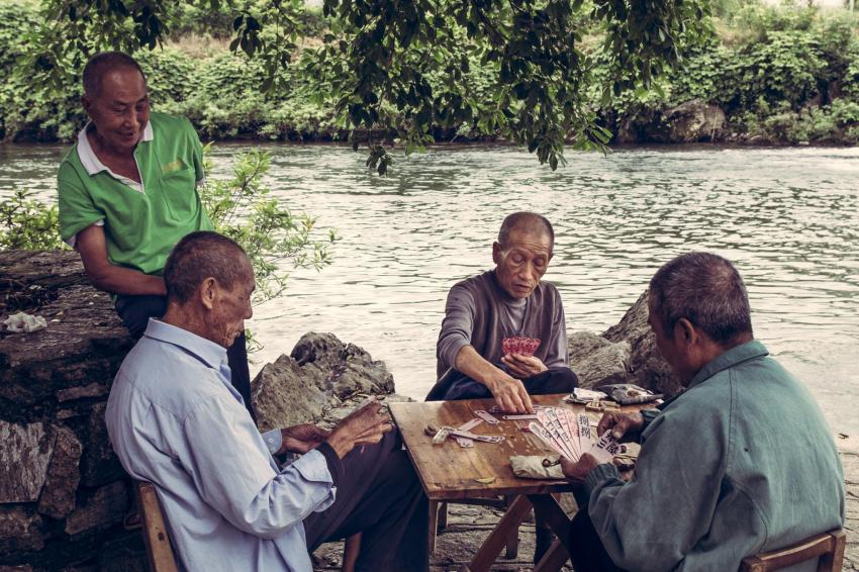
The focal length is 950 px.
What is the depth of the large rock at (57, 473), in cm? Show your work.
Edges: (72, 432), (51, 518)
True size ≈ 31.5 cm
Size in the image = √((72 - 51)² + (518 - 432)²) = 89 px
Distance from the camera = focal length × true size / size in the image = 950 × 31.5 / 89 = 336.2 cm
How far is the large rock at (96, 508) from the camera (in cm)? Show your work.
Edges: (65, 521), (129, 498)
True size ≈ 24.7 cm
Size in the image = √((129 - 65)² + (521 - 498)²) = 68 px
Distance from the camera = focal length × true size / size in the image = 950 × 24.7 / 68 = 345.1 cm
